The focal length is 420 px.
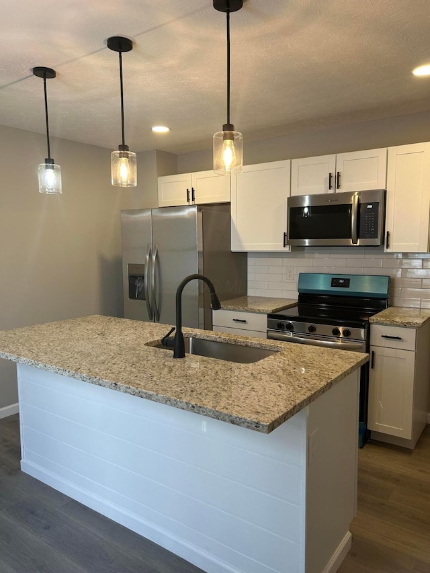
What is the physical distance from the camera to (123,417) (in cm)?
207

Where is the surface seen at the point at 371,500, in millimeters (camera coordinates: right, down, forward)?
(897, 1230, 2395)

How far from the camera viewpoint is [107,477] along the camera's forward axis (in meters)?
2.19

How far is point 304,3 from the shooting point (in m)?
1.68

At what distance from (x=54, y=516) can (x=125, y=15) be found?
2480mm

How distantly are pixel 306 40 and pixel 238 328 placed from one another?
7.20ft

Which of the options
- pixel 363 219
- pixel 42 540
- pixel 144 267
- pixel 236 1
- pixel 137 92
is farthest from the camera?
pixel 144 267

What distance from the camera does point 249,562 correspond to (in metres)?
1.70

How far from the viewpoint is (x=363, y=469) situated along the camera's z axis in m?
2.71

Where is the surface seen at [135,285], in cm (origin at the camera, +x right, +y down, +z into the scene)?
(-76, -1, 399)

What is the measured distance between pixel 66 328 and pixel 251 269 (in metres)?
2.06

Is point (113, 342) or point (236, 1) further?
point (113, 342)

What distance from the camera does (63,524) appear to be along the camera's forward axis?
220cm

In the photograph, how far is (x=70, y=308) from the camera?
157 inches

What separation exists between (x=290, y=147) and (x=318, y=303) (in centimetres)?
144

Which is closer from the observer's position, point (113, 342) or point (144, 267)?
point (113, 342)

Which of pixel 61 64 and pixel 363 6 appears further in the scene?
pixel 61 64

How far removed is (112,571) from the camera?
188 centimetres

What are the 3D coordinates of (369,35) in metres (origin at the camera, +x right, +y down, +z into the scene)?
(0.72, -1.17, 1.94)

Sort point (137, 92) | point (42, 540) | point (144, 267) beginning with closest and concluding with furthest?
point (42, 540)
point (137, 92)
point (144, 267)

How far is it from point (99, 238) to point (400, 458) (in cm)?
327

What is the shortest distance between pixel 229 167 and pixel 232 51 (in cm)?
70

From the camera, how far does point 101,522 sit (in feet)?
7.19
